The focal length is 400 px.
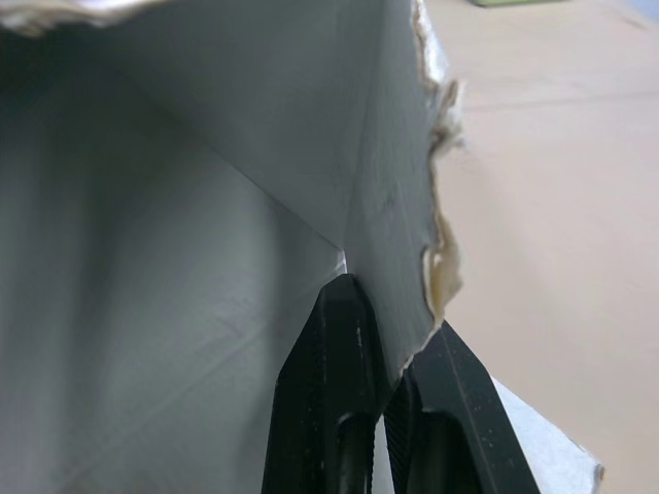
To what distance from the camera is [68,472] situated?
10.0cm

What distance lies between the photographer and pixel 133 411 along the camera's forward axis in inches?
4.22

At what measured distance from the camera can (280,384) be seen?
6.4 centimetres

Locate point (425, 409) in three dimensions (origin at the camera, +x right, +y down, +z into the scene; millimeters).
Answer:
(14, 22, 59)

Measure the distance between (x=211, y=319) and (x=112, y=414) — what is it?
3.4cm

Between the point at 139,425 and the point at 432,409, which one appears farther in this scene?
the point at 139,425

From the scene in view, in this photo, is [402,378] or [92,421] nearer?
[402,378]

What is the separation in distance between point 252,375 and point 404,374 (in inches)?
2.17

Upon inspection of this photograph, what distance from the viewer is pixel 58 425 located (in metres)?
0.11

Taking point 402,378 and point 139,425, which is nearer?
point 402,378

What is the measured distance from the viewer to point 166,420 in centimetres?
10.5

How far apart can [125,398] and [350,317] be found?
0.247 ft

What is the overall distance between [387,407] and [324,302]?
21mm

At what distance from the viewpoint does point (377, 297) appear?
0.07 m

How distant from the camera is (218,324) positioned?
0.12 meters

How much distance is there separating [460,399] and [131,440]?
3.38 inches

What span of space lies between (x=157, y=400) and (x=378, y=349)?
7.0 centimetres

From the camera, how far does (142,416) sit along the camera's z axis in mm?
106

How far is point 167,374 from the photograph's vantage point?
0.363 feet

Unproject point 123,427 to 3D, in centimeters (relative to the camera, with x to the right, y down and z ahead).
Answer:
(-5.4, 4.5, 10.5)

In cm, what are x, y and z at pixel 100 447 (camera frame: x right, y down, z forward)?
(-5.8, 4.9, 10.3)
